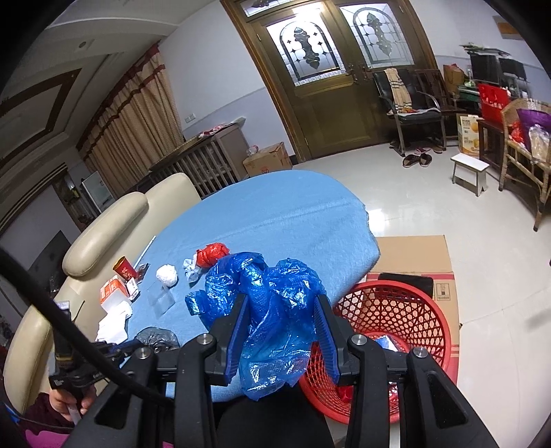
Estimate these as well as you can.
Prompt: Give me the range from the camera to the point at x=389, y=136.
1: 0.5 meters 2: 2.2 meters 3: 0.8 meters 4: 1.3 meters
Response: 2: 2.2 meters

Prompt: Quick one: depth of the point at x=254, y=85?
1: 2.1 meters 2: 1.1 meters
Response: 1: 2.1 meters

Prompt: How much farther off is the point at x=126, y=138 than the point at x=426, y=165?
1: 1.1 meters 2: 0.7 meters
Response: 1: 1.1 meters

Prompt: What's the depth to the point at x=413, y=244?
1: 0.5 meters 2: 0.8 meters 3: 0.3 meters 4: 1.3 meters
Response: 1: 0.5 meters

